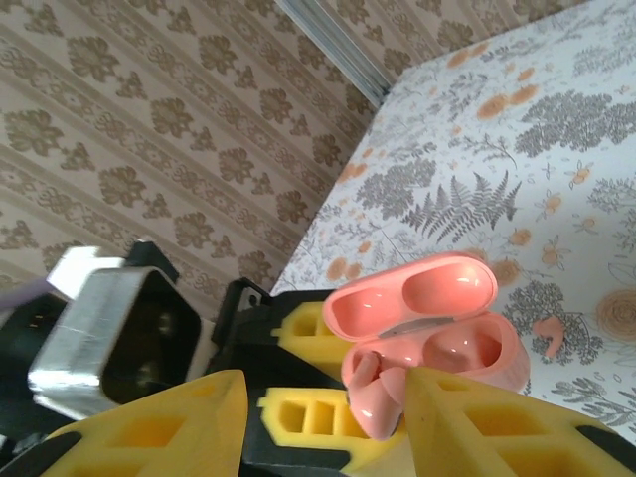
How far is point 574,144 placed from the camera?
0.384 metres

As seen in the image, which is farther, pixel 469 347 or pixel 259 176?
pixel 259 176

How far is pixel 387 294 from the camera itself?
0.129m

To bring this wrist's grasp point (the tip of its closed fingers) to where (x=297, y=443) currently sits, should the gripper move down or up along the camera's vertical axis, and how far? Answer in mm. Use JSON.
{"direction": "down", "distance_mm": 33}

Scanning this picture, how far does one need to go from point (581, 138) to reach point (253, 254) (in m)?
0.550

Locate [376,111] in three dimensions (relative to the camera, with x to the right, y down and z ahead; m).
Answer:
(0.123, -0.281, 0.861)

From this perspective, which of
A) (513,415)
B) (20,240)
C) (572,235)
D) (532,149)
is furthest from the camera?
(20,240)

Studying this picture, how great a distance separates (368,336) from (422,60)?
0.721 m

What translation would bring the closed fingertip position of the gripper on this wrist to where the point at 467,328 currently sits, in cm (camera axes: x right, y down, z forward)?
(4.3, -0.8, 2.3)

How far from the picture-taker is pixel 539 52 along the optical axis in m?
0.500

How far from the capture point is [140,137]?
2.069ft

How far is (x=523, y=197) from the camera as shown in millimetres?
397

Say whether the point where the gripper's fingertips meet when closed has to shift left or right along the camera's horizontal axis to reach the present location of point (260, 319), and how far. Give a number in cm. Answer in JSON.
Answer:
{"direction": "left", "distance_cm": 2.9}

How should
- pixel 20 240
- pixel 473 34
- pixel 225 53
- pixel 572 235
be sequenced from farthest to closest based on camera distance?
pixel 225 53 > pixel 473 34 > pixel 20 240 > pixel 572 235

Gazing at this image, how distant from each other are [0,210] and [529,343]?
681mm

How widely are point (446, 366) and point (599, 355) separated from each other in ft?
0.753

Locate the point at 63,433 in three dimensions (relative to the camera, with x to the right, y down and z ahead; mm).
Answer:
(-43, 32, 64)

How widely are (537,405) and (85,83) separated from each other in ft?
2.305

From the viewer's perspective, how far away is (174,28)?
641 millimetres

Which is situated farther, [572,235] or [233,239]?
[233,239]

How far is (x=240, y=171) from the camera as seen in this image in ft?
2.369

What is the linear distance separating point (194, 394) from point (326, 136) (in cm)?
76.8

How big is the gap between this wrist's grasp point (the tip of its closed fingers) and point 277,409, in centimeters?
5.5

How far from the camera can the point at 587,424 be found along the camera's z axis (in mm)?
64

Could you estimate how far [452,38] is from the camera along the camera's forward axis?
64.6cm

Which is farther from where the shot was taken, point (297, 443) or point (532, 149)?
point (532, 149)

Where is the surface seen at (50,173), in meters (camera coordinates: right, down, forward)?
(-0.404, -0.097, 0.573)
